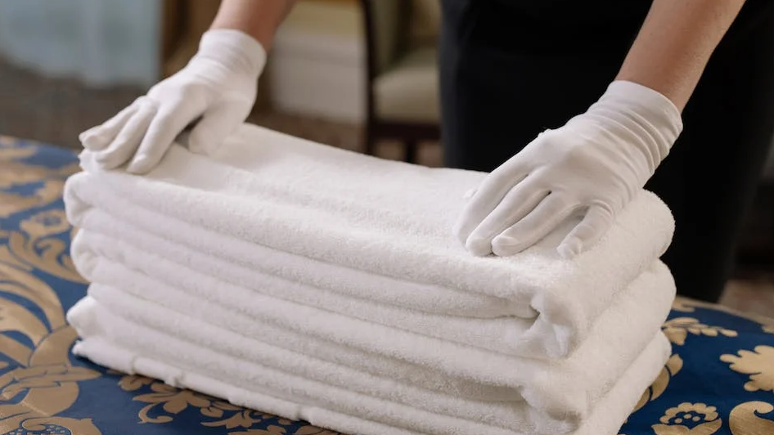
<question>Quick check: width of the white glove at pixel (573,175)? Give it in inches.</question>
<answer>~3 inches.</answer>
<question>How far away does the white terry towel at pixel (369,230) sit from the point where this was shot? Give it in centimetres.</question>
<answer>~109 centimetres.</answer>
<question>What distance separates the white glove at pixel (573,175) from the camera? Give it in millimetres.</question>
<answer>~1105 millimetres.</answer>
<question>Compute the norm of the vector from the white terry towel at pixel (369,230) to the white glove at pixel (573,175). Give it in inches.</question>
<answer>~6 inches.</answer>
